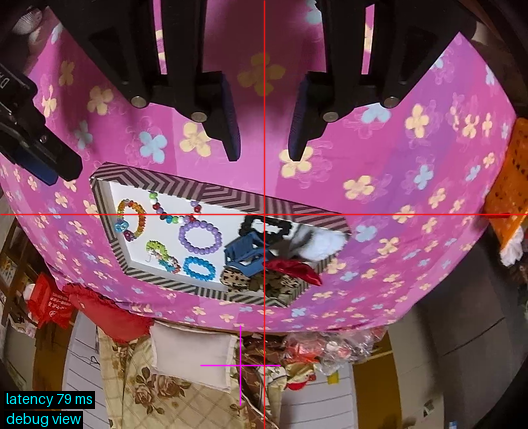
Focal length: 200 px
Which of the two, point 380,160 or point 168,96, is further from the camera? In terms of distance to the camera, between point 380,160 and point 168,96 the larger belongs to point 380,160.
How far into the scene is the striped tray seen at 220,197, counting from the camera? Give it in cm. The camera sees the striped tray seen at 220,197 at a depth of 21.2 cm.
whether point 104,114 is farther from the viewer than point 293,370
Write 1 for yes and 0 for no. 0
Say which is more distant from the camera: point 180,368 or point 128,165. For point 180,368 versus point 128,165, the deeper object is point 180,368.
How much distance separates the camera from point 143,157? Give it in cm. The camera is separated from point 143,157 by 20.2 cm.
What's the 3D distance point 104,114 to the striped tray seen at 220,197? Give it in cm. A string stretched from point 104,114 to the striped tray seen at 220,197 would measure 17.5 cm.
